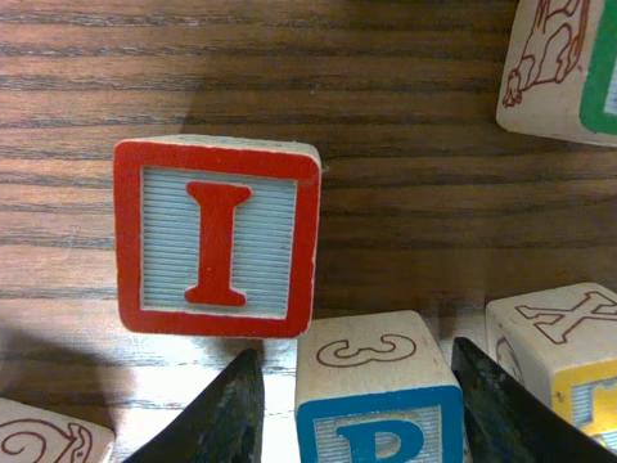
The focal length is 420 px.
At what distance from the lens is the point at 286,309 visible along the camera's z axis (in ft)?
0.221

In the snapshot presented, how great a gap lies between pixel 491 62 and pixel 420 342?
0.062 metres

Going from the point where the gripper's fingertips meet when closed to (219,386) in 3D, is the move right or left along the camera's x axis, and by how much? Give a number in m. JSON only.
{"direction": "left", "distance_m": 0.025}

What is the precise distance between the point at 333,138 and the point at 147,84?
0.132 feet

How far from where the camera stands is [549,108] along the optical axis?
67mm

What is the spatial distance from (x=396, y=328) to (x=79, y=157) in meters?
0.077

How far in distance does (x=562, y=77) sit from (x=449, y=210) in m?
0.038

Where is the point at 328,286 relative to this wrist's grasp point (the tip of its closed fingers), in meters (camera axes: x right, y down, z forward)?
(-0.003, -0.022, 0.004)

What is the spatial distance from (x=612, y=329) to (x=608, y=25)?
5.6cm

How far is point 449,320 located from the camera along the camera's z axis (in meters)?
0.101

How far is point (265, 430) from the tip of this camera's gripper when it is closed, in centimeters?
2.9

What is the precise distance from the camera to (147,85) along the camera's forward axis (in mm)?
89

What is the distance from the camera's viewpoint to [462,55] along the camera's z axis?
0.284ft

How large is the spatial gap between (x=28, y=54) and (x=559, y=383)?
120mm

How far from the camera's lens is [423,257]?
0.097 m

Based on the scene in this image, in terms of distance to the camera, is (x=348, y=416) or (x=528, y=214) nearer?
(x=348, y=416)

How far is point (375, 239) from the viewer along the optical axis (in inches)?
3.79

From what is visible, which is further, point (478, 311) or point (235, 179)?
point (478, 311)

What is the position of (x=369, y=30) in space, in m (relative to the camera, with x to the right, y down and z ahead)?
(0.013, -0.042, 0.086)

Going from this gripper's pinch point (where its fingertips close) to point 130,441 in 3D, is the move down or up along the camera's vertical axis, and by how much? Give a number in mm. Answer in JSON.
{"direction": "down", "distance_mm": 19}

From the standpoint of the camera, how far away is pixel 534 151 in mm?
91

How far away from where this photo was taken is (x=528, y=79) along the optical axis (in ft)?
0.244

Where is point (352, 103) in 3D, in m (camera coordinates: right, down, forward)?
(0.010, -0.028, 0.089)

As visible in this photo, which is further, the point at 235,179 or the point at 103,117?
the point at 103,117

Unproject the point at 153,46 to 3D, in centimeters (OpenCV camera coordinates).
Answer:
(-3.1, -3.8, 8.7)
